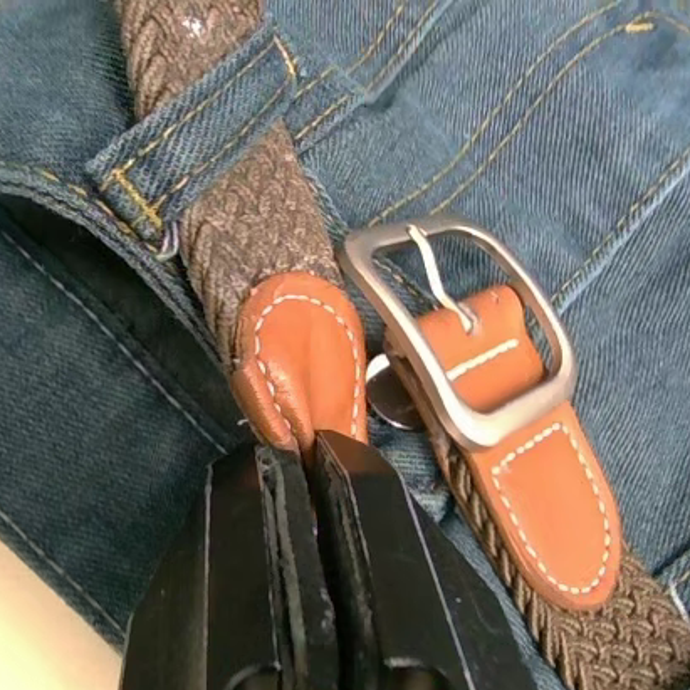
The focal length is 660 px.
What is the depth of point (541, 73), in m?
0.14
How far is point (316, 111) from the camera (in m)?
0.12
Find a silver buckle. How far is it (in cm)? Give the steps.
Pixel: (475, 428)
Edge pixels: (409, 222), (526, 423)
Size in the image = √((526 - 409)² + (423 - 222)²) = 233 px
Physical size ≈ 4.0 cm
Depth = focal length · physical size / size in the image = 660 · 4.0 / 233 = 11.3 cm
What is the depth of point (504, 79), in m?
0.14
